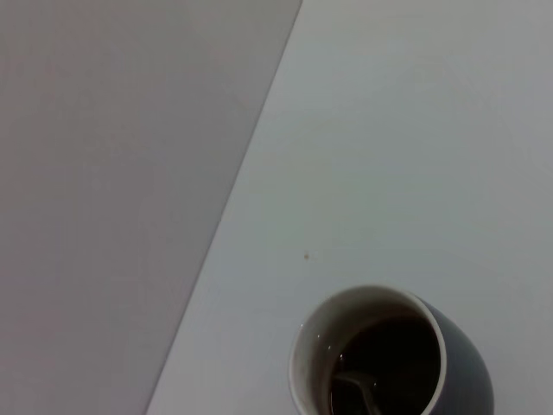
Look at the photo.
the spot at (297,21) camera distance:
57.4 centimeters
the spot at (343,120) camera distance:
46.2 centimeters
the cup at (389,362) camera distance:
31.4 centimeters
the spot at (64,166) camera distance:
35.3 centimeters
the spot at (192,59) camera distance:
45.2 centimeters
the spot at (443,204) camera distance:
36.8 centimeters
